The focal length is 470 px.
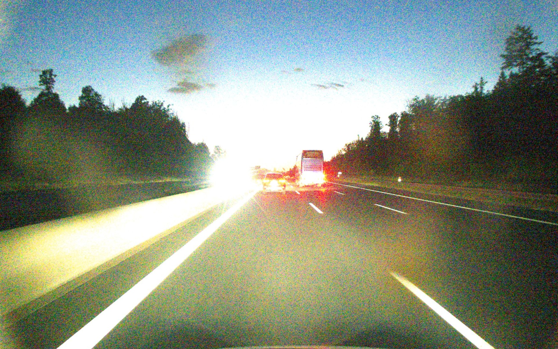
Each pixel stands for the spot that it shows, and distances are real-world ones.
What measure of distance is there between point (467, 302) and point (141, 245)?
664 cm

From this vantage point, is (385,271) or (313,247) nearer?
(385,271)

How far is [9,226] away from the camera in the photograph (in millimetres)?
6305

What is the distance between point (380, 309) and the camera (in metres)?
5.37

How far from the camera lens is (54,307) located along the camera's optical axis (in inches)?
207

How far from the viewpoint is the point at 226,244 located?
1000cm

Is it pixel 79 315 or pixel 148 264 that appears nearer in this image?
pixel 79 315

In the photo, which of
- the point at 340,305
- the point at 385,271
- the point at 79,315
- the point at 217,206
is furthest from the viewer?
the point at 217,206

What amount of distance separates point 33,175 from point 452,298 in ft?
167

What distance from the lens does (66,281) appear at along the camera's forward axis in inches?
251

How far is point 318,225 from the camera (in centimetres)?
1396

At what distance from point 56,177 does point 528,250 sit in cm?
5260

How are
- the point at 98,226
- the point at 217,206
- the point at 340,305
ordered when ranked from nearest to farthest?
the point at 340,305, the point at 98,226, the point at 217,206

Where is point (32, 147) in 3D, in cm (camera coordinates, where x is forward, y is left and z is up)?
(5930, 3178, 291)

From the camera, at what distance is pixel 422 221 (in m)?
15.6

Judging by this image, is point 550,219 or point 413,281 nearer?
point 413,281

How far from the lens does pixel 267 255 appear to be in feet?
29.2

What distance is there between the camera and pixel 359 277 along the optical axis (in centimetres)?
695

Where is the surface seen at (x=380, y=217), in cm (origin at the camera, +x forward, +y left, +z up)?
(1707, -354, -157)

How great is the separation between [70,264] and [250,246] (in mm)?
3867

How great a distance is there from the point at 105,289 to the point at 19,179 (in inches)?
1776

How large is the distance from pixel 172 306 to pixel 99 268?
2.50 meters

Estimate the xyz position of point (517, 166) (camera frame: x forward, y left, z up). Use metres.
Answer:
(36.36, -18.09, 0.38)
